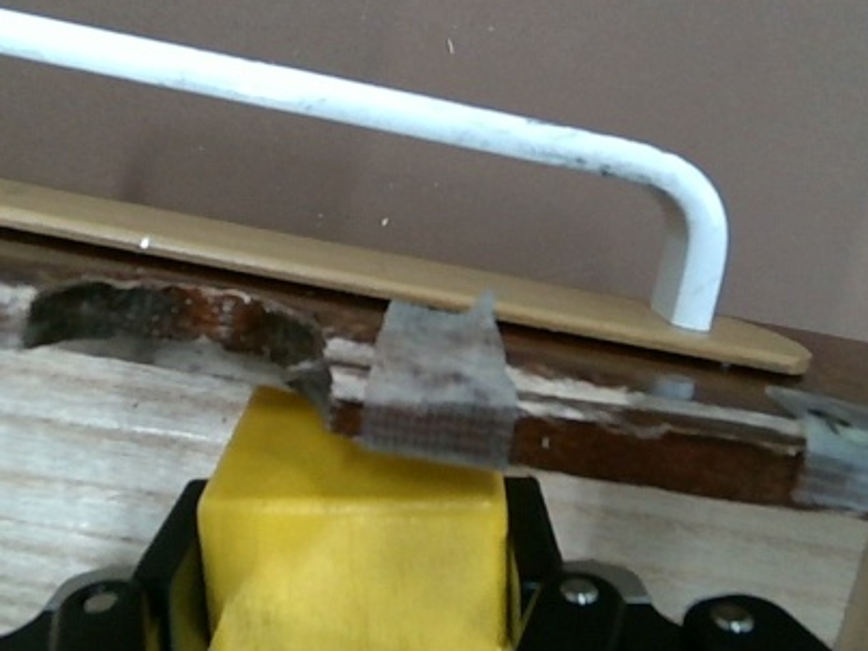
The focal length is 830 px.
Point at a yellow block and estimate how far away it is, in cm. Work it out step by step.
Position in the image: (350, 577)
Edge pixels: (202, 557), (511, 557)
Apparent size = 511 - 202 = 309 px
Physical size: about 4.9 cm
Depth = focal length * physical size / apparent size = 830 * 4.9 / 309 = 13.2 cm
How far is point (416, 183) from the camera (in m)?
0.290
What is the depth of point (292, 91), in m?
0.139
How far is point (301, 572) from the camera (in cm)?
13.2
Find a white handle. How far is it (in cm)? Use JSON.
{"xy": [264, 93], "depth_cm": 13.9}
